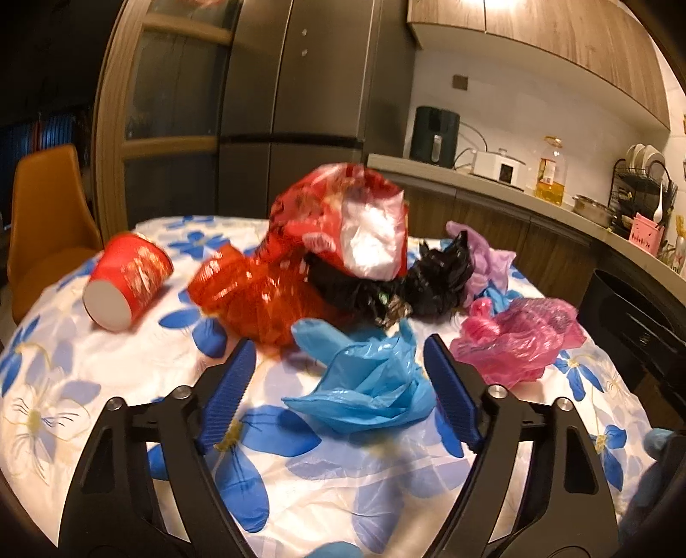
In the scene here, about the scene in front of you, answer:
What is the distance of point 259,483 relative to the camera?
3.66 inches

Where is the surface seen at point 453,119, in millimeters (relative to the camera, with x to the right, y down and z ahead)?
(539, -731, 1001)

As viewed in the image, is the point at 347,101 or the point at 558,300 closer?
the point at 558,300

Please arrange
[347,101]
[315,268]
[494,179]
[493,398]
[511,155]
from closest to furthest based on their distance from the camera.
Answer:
[493,398]
[315,268]
[347,101]
[494,179]
[511,155]

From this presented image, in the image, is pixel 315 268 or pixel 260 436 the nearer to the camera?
pixel 260 436

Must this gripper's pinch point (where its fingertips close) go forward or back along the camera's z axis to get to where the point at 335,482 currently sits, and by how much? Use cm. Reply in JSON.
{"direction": "back", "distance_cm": 2.9}

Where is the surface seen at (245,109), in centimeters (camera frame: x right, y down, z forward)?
(-40.5, -69.9, 90.4)

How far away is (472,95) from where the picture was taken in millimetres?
1044

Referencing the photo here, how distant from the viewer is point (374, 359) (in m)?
0.134

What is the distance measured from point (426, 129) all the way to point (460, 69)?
1.794ft

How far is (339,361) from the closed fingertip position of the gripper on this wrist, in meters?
0.016

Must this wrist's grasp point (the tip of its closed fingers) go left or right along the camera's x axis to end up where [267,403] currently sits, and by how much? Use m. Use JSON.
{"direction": "left", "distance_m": 0.044}

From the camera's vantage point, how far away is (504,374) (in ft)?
0.424

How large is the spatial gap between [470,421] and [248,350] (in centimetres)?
9.0

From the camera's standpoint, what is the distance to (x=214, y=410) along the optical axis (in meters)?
0.066

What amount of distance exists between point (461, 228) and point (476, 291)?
0.247ft

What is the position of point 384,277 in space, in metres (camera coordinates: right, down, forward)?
(0.031, 0.003, 0.181)

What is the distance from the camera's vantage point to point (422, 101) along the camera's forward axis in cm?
117.8

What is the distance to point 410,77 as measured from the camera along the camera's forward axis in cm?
107.9

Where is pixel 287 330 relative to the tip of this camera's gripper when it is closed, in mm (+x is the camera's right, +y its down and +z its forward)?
(-36, 4, 43)

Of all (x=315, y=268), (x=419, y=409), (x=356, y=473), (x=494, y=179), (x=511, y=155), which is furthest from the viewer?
(x=511, y=155)

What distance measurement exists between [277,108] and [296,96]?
9.6cm

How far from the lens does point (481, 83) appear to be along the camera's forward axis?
989 mm

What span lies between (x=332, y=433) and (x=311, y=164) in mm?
894

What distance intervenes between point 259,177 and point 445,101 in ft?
3.507

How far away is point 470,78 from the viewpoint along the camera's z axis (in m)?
1.003

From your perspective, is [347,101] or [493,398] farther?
[347,101]
